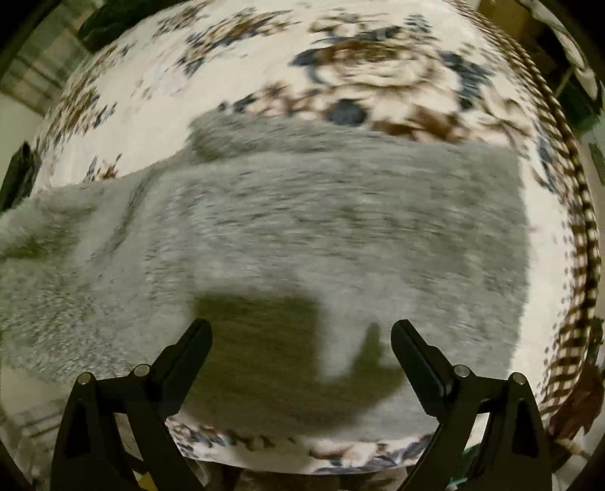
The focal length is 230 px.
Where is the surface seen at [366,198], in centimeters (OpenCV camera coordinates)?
(4.2, -3.7, 14.3)

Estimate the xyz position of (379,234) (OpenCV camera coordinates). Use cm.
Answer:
(4.9, -1.4, 14.0)

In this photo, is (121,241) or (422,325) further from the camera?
(121,241)

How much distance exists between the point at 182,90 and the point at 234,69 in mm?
64

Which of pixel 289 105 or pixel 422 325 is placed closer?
pixel 422 325

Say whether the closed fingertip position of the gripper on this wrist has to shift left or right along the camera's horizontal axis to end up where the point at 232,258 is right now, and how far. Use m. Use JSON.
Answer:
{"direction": "left", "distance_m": 0.048}

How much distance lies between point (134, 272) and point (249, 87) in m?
0.199

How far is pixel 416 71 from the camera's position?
15.4 centimetres

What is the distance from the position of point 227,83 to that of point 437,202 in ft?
0.722

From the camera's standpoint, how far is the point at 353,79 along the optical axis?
0.530ft

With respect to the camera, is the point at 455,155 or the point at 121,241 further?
the point at 121,241

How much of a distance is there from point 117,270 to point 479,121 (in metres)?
0.372

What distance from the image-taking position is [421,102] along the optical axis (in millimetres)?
151

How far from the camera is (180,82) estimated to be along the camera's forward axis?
0.614ft

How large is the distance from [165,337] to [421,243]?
0.657 ft

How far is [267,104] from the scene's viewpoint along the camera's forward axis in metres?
0.168

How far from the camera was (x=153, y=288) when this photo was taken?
161 millimetres

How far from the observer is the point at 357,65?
16.3cm

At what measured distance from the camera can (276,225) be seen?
5.87 inches

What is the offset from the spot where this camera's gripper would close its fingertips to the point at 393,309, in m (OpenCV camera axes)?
(0.056, -0.003, 0.006)

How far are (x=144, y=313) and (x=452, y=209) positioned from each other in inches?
9.93

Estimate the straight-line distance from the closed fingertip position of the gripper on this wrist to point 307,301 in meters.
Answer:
0.017

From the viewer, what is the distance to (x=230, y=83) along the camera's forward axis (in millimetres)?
177

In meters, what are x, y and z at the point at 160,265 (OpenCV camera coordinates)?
(-0.113, 0.007, 0.161)

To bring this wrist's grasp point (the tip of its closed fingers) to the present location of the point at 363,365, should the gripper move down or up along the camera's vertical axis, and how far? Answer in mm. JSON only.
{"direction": "down", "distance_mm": 33}
